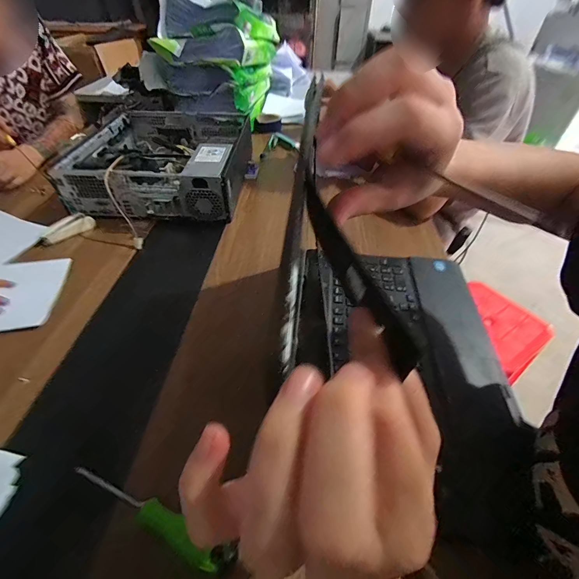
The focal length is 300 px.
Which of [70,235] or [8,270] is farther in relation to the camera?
[70,235]

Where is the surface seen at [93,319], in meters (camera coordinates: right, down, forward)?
(-0.305, 0.046, 0.474)

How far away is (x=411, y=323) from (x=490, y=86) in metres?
0.492

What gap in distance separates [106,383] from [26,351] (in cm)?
10.8

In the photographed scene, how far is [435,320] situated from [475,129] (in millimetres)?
414

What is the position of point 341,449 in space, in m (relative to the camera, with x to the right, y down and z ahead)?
(0.012, 0.039, 0.073)

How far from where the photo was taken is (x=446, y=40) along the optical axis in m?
0.666

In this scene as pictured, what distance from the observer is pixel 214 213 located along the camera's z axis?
0.619 meters

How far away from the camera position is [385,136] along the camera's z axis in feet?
0.449

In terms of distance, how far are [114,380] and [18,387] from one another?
11.0cm

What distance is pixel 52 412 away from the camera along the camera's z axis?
38.5cm

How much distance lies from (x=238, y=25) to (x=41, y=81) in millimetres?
560

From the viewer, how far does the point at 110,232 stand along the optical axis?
61.8 centimetres

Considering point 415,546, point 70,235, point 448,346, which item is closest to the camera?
point 415,546

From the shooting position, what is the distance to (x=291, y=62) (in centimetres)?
134.1

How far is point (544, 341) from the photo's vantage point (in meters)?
0.781

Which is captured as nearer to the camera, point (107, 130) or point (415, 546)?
point (415, 546)

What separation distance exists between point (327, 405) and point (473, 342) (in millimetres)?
400

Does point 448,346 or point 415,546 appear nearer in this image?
point 415,546

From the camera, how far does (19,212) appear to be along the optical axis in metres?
0.674

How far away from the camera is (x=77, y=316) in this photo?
469 mm

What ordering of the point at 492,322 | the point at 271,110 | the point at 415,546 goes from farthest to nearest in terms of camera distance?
the point at 271,110 > the point at 492,322 > the point at 415,546

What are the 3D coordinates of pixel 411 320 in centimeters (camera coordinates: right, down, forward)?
(16.8, 4.2, 42.0)
